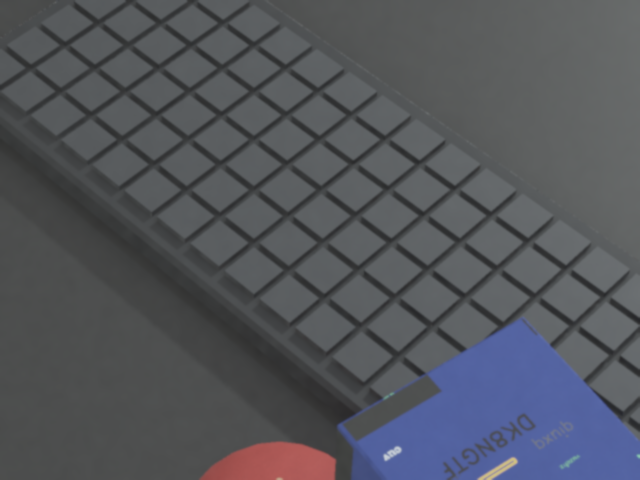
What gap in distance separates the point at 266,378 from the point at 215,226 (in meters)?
0.066

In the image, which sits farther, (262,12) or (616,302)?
(262,12)

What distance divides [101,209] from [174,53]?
0.278 feet

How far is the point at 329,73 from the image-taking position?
2.387ft

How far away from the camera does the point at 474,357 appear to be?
46.1 cm

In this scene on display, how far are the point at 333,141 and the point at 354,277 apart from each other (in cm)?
6.8

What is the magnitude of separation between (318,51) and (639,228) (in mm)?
155

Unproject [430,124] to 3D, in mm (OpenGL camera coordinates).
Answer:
(46, 48, -715)

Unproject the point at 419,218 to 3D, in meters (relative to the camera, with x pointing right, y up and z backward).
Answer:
(0.040, 0.009, -0.684)

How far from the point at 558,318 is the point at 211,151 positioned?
157 millimetres

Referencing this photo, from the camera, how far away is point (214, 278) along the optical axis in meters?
0.663

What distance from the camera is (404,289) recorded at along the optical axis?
2.171 feet

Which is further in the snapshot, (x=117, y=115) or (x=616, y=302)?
(x=117, y=115)

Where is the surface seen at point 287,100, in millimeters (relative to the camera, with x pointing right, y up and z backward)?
(-14, 58, -717)

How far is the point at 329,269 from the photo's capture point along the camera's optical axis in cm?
66.3

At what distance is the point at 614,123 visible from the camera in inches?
29.01

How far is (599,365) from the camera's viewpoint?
0.640 meters

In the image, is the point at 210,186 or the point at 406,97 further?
the point at 406,97

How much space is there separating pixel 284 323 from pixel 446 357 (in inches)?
2.47

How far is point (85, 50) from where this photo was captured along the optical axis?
0.732 m

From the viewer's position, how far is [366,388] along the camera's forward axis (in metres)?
0.633
